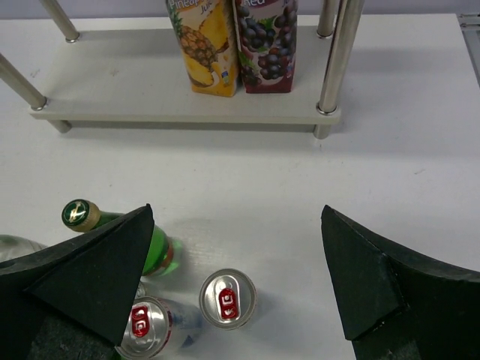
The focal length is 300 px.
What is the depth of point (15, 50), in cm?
64.9
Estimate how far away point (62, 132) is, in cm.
53.4
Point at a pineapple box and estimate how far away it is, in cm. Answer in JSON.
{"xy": [202, 22], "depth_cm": 33.9}
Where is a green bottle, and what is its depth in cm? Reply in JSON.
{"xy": [82, 215], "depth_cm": 25.1}
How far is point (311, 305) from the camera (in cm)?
37.3
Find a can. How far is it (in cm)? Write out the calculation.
Location: (227, 299)
Edge pixels: (207, 320), (249, 278)
Span in pixels = √((249 - 207)² + (320 - 278)²) = 59 px
Actual span ≈ 5.1 cm
Distance = focal length · actual span / span in pixels = 300 · 5.1 / 59 = 25.9 cm
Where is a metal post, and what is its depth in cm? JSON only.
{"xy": [72, 35], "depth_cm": 53.8}
